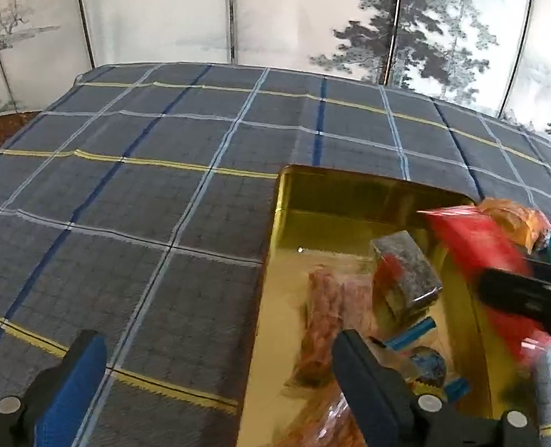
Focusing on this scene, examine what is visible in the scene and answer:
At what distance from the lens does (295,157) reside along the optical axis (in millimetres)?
369

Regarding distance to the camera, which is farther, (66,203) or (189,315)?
(66,203)

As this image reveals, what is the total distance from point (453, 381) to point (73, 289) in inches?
11.08

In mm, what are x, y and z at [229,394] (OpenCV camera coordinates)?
(-25, 101, 184)

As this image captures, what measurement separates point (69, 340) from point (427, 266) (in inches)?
10.23

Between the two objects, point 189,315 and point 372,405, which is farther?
point 189,315

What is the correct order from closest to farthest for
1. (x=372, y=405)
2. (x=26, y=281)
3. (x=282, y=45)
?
(x=372, y=405)
(x=26, y=281)
(x=282, y=45)

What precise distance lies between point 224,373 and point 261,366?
0.023 metres

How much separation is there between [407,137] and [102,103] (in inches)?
17.70

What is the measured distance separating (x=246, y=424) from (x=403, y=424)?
13.2 centimetres

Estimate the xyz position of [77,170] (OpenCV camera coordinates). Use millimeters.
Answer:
(-215, -62, 328)

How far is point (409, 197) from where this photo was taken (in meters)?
0.278

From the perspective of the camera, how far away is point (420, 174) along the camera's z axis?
0.371 metres

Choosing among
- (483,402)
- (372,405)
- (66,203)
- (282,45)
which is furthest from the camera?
(282,45)

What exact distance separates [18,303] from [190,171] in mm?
207

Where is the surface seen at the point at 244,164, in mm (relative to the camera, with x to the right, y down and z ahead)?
(-31, -62, 350)

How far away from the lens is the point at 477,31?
81.9cm

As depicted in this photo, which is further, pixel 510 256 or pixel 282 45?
pixel 282 45

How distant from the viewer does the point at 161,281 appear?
0.237 metres

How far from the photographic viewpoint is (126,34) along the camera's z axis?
93.1 cm

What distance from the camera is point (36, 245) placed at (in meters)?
0.248

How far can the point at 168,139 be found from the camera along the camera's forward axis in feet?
1.243

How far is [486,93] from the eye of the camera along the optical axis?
0.969 metres
